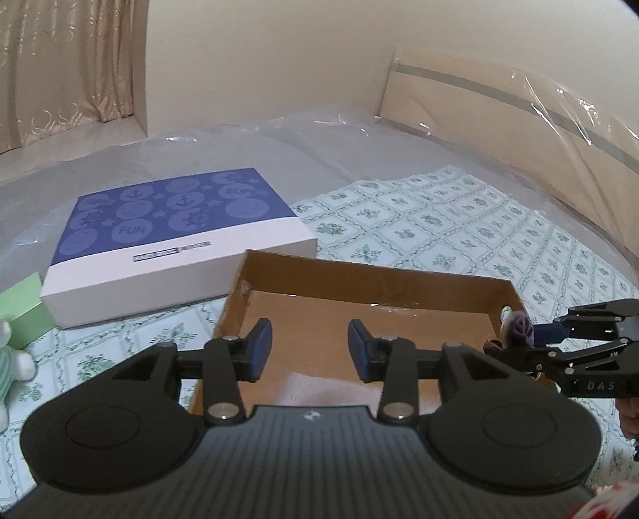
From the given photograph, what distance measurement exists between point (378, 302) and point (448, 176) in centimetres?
65.5

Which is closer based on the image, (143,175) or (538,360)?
(538,360)

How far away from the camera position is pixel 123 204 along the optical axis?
0.398 meters

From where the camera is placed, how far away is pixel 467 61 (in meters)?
1.032

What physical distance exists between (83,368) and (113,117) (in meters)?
1.564

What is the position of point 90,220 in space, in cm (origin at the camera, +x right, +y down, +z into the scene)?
(-32.6, -4.8, 35.2)

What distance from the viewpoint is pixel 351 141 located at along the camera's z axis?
3.128 ft

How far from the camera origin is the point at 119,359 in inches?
10.06

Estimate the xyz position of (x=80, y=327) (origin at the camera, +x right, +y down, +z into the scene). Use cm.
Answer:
(-27.8, 9.1, 27.3)

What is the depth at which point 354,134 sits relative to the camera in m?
1.034

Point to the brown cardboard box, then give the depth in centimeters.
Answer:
(371, 275), 33.1 centimeters

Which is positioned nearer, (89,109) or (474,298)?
(474,298)

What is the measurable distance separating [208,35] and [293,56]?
1.248 feet

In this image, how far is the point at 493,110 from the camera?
3.342 feet

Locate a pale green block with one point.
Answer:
[24,311]

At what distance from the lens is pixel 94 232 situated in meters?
0.331

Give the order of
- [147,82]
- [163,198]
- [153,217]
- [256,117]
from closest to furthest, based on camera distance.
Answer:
[153,217] < [163,198] < [147,82] < [256,117]

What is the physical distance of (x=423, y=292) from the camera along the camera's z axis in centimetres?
34.1

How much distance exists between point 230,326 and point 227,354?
0.190 metres

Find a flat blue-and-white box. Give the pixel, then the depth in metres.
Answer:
(175, 239), 0.340 metres
